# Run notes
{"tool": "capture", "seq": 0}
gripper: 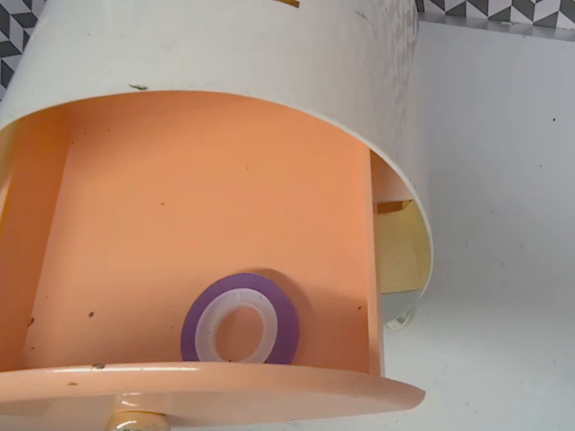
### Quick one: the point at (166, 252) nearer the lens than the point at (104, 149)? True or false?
true

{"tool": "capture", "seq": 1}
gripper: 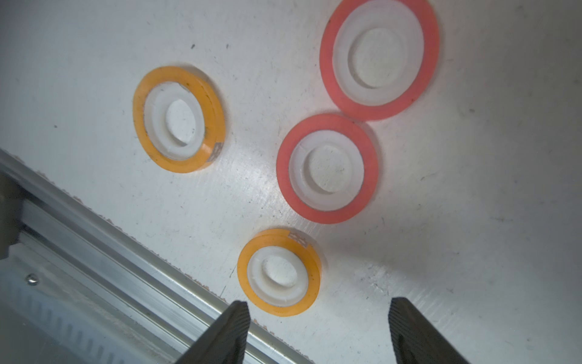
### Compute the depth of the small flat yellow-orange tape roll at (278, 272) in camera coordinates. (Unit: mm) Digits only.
132

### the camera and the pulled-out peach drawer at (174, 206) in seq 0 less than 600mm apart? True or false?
true

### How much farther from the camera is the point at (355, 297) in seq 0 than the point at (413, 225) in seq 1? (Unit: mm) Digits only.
100

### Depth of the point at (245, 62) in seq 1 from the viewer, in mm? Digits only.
107

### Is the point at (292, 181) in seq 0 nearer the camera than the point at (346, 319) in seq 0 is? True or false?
false

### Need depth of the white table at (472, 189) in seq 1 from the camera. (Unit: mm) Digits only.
103

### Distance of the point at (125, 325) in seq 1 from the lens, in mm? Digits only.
167

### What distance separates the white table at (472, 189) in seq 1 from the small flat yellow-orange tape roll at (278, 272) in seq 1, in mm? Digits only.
117

